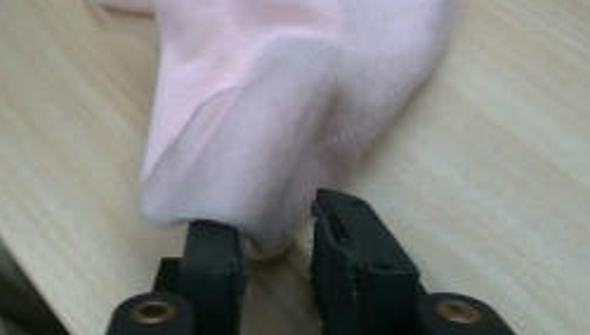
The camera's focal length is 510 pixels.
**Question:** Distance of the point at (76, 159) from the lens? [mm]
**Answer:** Approximately 129 millimeters

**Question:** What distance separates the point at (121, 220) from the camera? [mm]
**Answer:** Approximately 123 millimeters

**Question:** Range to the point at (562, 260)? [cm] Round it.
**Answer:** Approximately 12 centimeters

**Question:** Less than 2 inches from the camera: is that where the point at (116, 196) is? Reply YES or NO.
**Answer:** NO

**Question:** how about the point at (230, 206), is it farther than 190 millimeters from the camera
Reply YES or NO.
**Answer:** NO

